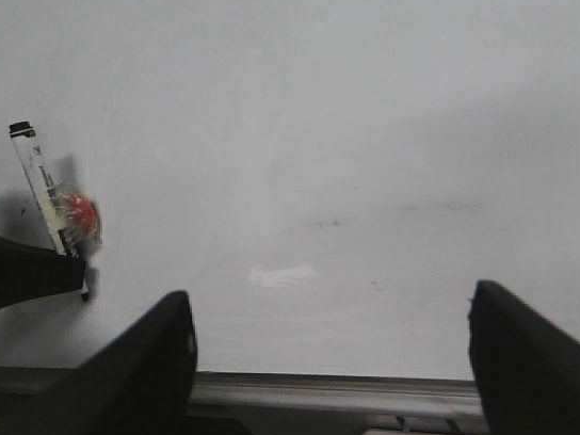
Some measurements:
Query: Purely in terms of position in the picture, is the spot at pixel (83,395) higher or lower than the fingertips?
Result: lower
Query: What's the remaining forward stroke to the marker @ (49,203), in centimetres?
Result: 26.0 cm
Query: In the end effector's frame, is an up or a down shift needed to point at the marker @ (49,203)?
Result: down
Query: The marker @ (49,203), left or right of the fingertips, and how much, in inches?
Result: 8.0 in left
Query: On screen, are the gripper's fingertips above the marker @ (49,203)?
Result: no
